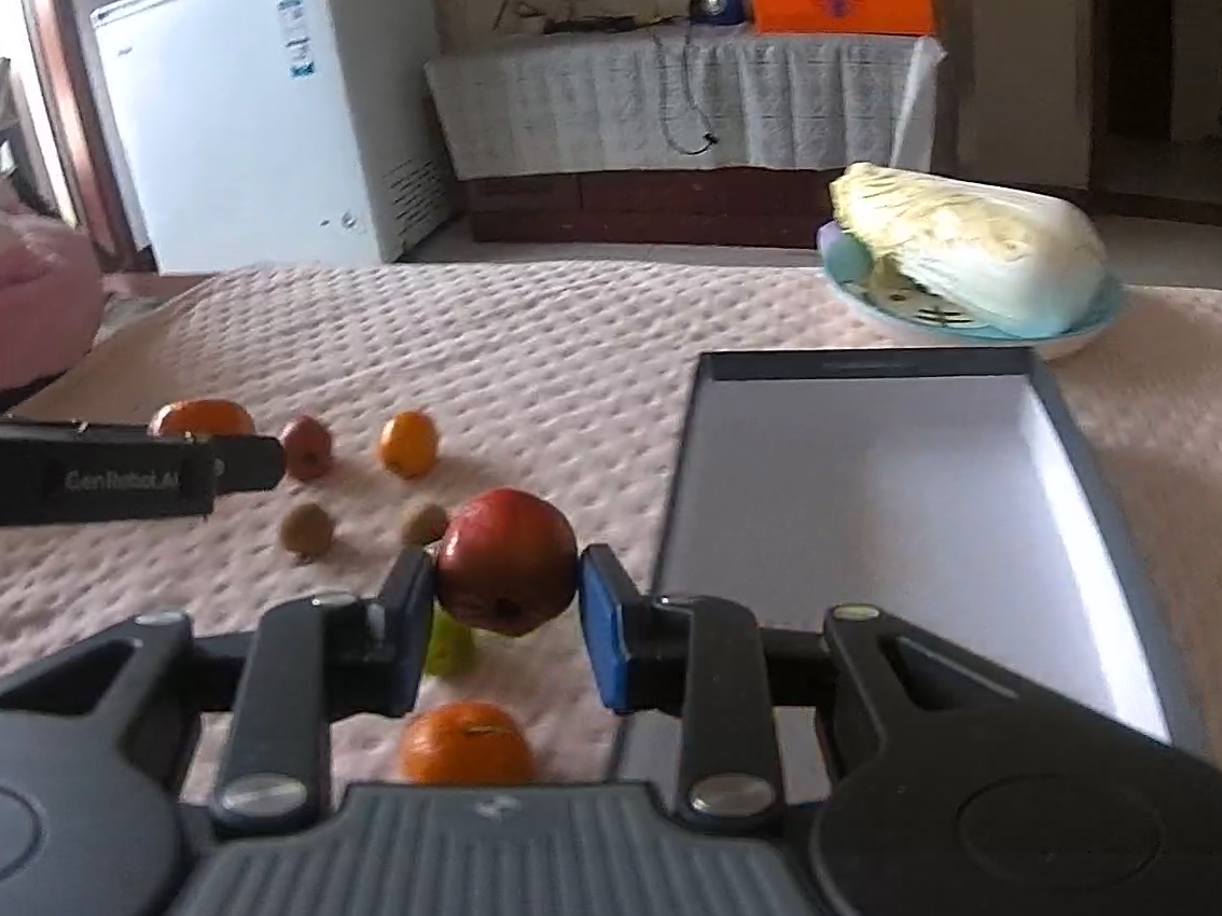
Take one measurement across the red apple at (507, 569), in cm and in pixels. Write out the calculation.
True span ≈ 2.5 cm
Opposite edges: (507, 487), (507, 636)
Apparent span = 636 - 487 = 149 px
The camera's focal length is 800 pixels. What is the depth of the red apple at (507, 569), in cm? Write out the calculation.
Depth = focal length × true span / apparent span = 800 × 2.5 / 149 = 13.4 cm
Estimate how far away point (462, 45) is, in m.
2.275
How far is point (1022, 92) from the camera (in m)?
1.676
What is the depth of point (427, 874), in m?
0.048
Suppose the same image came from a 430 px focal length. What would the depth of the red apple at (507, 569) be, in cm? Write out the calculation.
Depth = focal length × true span / apparent span = 430 × 2.5 / 149 = 7.2 cm
